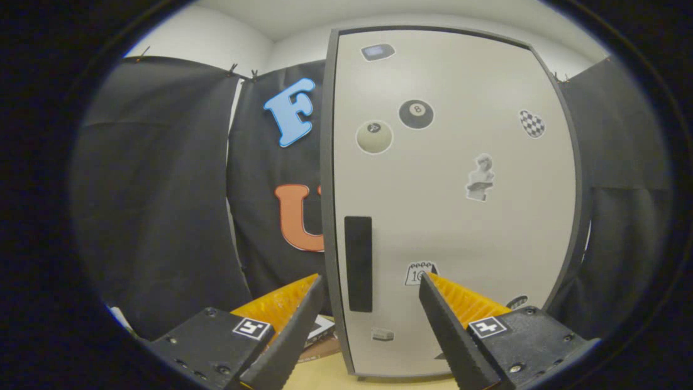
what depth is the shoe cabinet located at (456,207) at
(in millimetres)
217
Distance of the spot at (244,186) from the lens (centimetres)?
102.5
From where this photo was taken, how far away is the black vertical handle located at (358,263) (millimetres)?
252
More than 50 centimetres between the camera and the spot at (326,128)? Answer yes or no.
No
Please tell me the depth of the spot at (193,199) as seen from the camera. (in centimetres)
82.7
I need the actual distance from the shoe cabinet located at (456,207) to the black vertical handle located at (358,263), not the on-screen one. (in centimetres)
14.6
